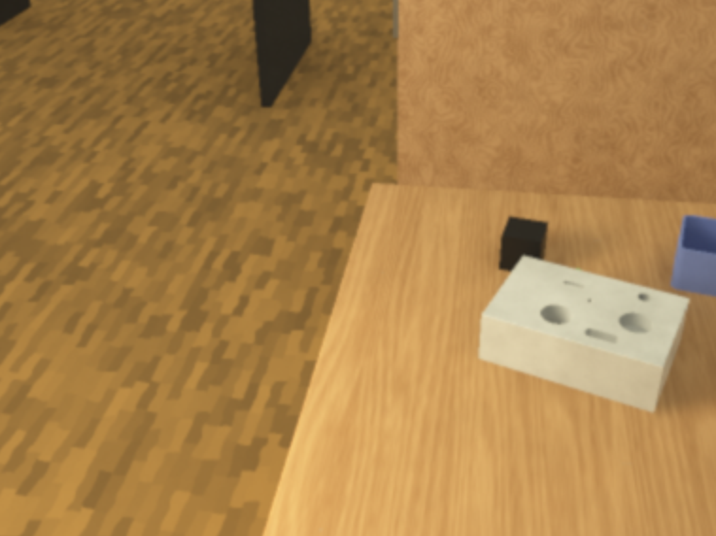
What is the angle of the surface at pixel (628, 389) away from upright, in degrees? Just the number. 0
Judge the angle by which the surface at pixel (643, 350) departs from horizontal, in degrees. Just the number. 1
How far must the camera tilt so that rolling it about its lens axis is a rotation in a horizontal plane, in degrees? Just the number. 57
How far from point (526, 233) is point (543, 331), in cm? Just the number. 16.3
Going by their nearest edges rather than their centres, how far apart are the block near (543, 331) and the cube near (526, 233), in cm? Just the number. 4.0
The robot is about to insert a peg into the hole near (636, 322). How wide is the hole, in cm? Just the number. 2.8
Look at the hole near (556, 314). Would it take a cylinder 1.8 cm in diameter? Yes
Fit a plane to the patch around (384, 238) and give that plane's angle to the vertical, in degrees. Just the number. 90
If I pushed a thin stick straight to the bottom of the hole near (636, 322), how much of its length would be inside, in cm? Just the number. 1.3
